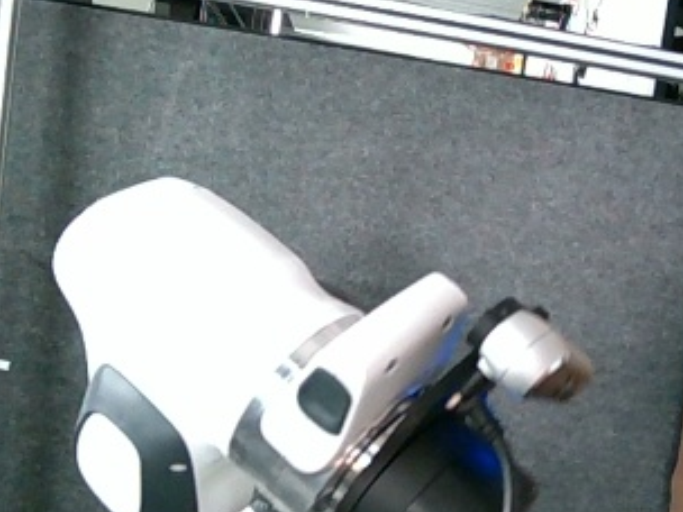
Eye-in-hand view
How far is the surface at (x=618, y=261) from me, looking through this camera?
around 1.45 m
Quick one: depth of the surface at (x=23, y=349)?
around 1.53 m
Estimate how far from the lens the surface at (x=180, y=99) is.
around 1.51 m
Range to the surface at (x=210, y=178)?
around 1.50 m
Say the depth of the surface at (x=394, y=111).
around 1.48 m
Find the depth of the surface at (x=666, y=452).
around 1.44 m
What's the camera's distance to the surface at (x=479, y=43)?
around 1.44 m
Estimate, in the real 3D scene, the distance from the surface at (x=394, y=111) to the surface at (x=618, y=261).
around 0.46 m
